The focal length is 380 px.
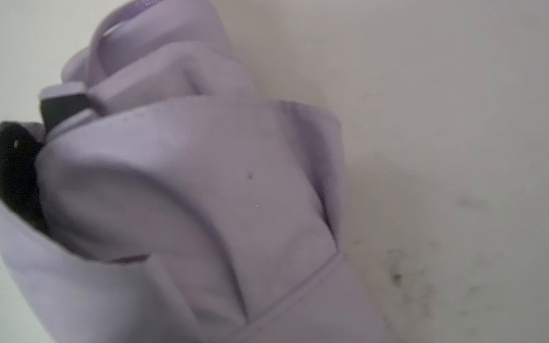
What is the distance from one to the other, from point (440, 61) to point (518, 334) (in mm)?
68

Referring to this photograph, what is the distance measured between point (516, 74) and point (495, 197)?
0.029 metres

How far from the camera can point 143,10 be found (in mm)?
102

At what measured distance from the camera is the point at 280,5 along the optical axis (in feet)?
0.377

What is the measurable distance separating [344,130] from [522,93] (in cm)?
4.3

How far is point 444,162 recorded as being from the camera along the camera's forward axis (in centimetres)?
10.6

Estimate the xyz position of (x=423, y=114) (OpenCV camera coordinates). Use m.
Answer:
(0.039, -0.014, 0.107)

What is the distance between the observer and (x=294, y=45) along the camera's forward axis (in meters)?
0.114

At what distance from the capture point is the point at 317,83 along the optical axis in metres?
0.113

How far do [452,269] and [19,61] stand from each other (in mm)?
162

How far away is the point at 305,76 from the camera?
4.46 inches

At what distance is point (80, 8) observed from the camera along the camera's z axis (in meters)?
0.132

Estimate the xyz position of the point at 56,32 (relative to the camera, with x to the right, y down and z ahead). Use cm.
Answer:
(-8.1, -4.8, 13.4)

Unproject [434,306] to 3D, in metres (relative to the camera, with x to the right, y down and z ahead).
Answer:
(0.042, 0.034, 0.106)

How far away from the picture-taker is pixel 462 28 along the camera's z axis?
105 millimetres

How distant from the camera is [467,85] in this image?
104 mm
